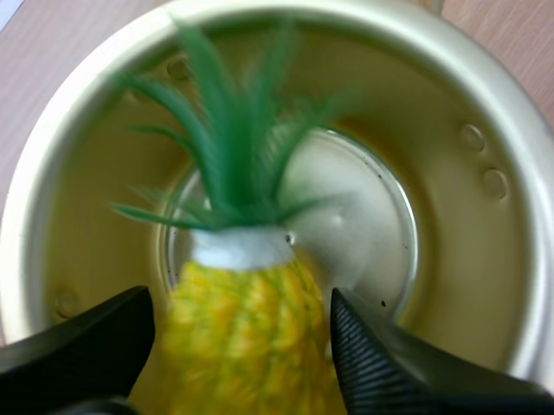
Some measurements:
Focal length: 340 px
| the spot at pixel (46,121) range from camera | 10.3 cm. |
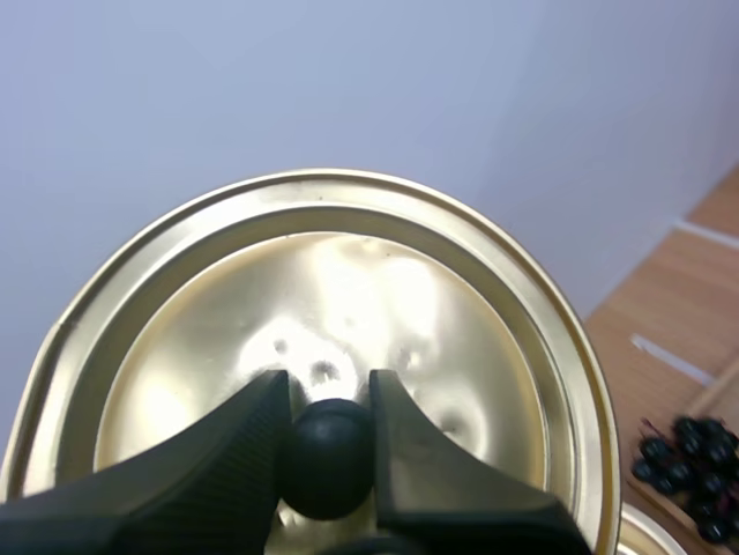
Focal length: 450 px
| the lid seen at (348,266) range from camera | 14.5 cm. |
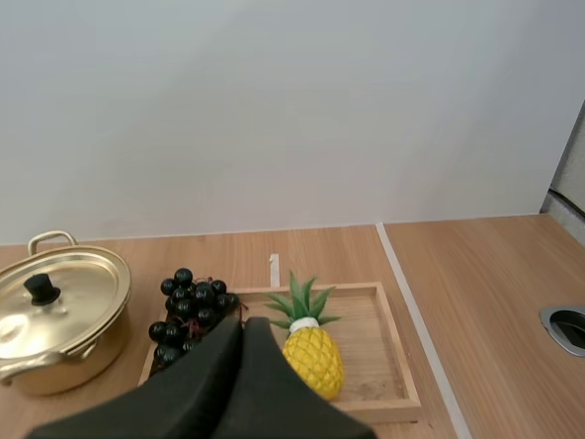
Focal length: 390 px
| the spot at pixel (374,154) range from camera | 53.7 cm. |
